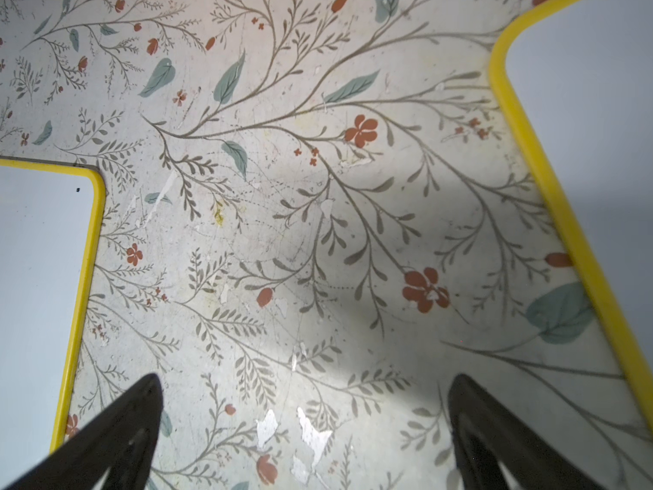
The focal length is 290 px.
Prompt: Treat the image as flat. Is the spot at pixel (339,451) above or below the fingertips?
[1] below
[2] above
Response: 1

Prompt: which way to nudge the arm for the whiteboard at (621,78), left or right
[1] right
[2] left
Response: 1

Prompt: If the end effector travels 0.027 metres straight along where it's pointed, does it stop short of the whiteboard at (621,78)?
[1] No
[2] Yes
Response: 2

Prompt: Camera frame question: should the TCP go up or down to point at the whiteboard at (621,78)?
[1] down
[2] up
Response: 2

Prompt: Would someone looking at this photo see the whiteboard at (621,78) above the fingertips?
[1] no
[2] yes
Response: 2

